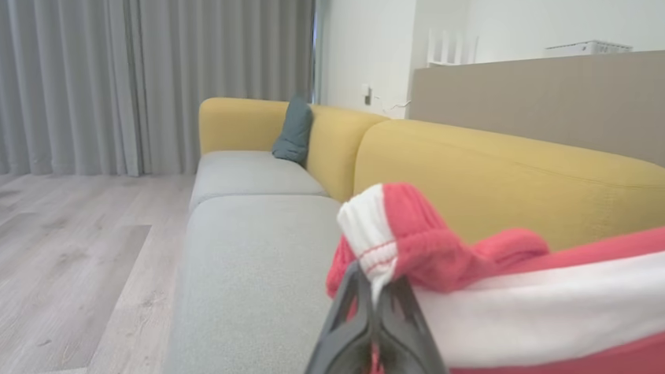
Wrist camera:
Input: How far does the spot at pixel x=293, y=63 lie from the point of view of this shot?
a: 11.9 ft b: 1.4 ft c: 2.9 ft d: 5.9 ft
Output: a
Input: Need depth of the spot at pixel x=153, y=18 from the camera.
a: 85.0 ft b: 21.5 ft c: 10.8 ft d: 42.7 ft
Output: c
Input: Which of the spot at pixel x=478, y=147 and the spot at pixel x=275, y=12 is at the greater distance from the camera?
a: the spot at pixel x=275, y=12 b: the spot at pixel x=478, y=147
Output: a
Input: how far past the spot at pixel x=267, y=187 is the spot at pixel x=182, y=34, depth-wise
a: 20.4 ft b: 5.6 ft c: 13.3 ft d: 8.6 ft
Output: b
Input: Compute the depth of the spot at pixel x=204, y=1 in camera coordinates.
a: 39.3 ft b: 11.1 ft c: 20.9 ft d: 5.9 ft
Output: b
